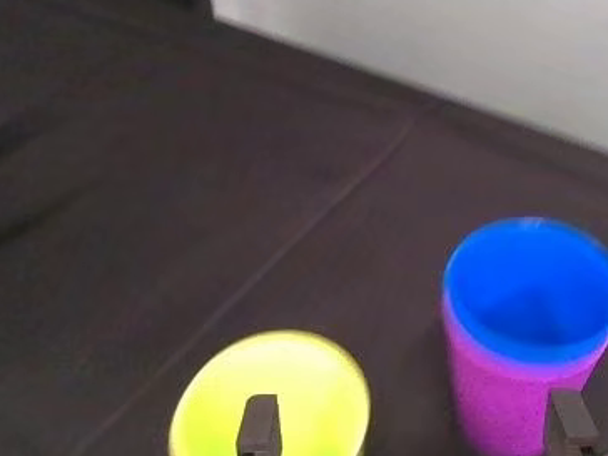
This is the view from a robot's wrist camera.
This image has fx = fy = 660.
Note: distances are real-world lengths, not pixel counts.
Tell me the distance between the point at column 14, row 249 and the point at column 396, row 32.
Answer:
Roughly 569 millimeters in a straight line.
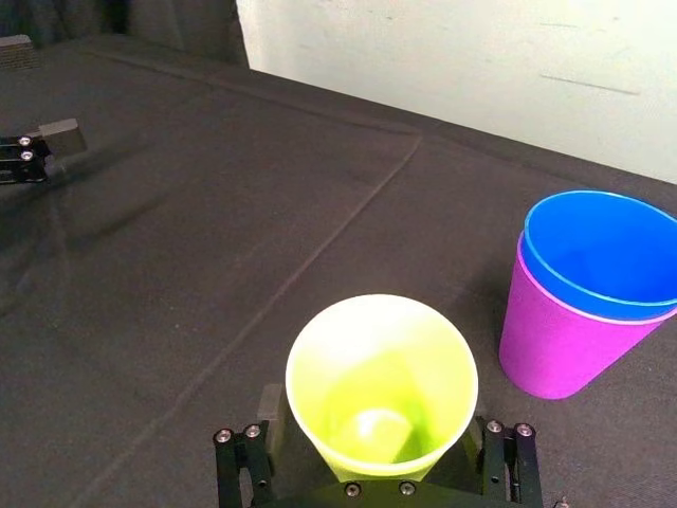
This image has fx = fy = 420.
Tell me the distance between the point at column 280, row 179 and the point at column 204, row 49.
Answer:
Roughly 505 millimeters in a straight line.
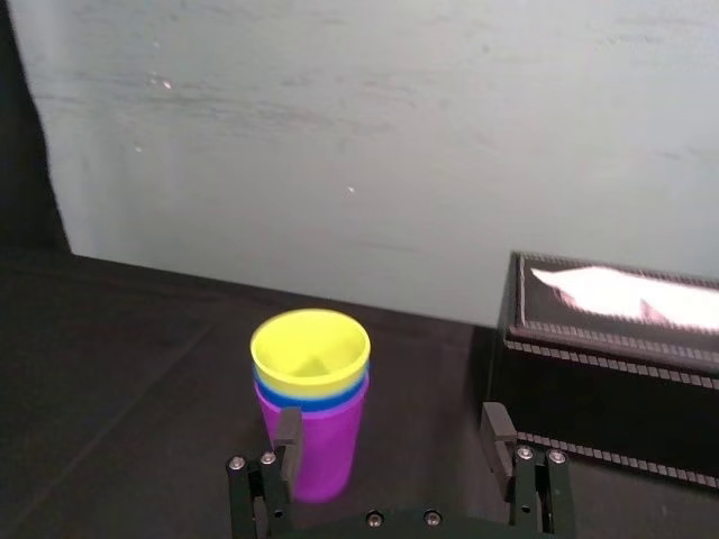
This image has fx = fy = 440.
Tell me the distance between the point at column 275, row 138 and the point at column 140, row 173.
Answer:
Roughly 292 millimeters in a straight line.
